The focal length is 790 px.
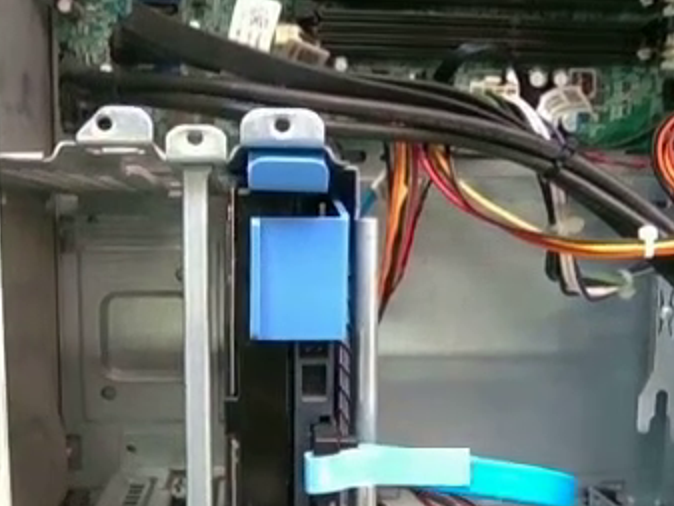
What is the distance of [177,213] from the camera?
0.315m

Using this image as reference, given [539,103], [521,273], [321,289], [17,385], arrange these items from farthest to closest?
[521,273]
[539,103]
[17,385]
[321,289]

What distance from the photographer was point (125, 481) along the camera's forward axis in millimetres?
299

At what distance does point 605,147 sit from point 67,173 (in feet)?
0.691

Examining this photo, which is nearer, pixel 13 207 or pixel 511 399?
pixel 13 207

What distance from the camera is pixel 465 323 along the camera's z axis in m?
0.336

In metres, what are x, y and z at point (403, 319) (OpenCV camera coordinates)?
(0.028, 0.028, 0.332)

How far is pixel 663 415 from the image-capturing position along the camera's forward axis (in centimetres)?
28.8

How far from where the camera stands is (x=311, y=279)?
0.170 meters

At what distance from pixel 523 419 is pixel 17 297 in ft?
0.695

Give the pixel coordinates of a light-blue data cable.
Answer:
(449, 477)

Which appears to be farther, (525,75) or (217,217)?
(525,75)

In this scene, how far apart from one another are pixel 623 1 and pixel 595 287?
0.112m

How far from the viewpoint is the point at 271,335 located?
0.168 meters

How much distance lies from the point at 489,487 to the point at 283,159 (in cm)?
8.2

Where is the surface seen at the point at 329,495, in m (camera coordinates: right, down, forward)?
(-0.002, 0.055, 0.176)

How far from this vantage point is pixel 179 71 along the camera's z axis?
0.244 m

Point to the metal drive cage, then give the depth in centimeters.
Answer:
(203,443), 16.9 centimeters

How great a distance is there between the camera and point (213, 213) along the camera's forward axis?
17.7 cm

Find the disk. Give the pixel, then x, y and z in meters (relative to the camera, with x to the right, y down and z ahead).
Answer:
[283, 443], at (-0.012, 0.042, 0.173)
